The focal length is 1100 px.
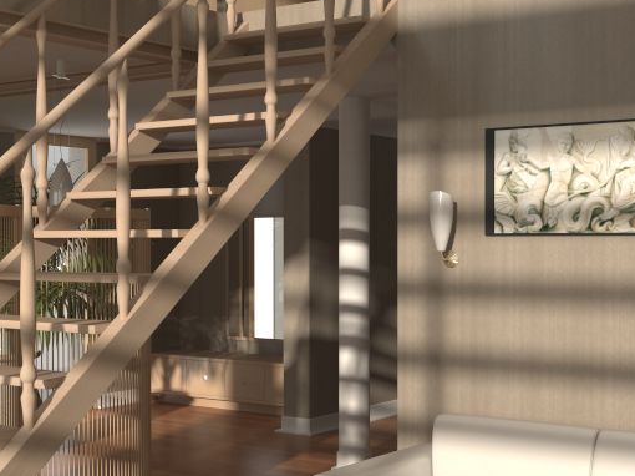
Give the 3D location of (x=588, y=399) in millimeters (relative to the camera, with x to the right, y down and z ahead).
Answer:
(1176, 700, 4768)

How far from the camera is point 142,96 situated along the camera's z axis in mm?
7037

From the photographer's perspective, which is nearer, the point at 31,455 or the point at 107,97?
the point at 31,455

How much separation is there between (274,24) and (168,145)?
6.08 meters

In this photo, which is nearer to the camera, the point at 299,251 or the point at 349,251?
the point at 349,251

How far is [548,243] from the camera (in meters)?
4.88

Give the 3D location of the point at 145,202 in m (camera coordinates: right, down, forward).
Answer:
(-1.61, -0.33, 10.33)

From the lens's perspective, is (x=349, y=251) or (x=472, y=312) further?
(x=349, y=251)

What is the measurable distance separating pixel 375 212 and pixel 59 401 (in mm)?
5792

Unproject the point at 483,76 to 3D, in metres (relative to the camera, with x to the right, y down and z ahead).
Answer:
(0.76, -0.74, 5.07)

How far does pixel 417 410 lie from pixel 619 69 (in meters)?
1.83

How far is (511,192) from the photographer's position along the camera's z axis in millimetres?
4975

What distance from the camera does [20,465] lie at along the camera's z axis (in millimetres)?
3503

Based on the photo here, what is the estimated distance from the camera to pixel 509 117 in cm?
500

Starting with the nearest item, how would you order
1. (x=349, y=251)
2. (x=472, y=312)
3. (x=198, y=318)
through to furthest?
(x=472, y=312) → (x=349, y=251) → (x=198, y=318)

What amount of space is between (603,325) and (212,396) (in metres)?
5.52

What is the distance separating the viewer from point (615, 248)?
4701 mm

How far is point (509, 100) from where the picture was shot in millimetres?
4996

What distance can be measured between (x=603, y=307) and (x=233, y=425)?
473 centimetres

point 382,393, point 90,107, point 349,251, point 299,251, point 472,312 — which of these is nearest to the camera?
point 472,312

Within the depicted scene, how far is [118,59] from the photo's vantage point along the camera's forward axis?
12.7ft

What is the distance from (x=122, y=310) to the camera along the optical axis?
12.8 ft

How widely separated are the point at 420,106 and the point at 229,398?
4.93 m
